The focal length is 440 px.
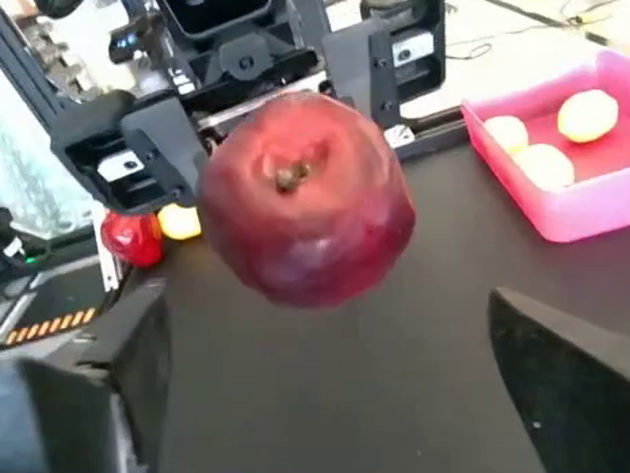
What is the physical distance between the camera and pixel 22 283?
7.946ft

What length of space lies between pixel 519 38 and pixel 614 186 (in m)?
3.278

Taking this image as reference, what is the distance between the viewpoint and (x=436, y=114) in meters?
0.667

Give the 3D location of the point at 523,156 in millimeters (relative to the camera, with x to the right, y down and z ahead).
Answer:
(208, -80, 439)

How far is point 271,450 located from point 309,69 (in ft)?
0.904

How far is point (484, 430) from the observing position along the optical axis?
0.973ft

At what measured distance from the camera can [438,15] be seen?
0.201 meters

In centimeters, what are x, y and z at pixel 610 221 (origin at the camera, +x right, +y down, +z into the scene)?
(26.4, -1.3, 38.9)

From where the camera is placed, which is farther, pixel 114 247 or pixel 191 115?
pixel 114 247

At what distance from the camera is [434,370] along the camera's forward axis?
34.5cm

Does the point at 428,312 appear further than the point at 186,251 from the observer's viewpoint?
No

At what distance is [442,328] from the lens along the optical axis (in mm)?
375

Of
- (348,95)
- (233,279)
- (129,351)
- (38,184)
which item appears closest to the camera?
(129,351)

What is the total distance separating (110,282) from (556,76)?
25.72 inches

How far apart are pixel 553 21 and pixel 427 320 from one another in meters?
3.525

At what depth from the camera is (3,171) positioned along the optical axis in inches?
92.88

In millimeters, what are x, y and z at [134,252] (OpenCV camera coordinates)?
(-241, 22, 594)

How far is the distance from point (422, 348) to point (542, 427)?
0.287 metres

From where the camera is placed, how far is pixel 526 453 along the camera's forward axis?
0.905 ft

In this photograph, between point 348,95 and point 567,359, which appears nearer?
point 567,359

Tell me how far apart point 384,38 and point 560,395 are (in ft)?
0.535

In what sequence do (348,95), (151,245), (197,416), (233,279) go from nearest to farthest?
(348,95) → (197,416) → (233,279) → (151,245)

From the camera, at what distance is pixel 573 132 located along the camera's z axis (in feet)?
1.635
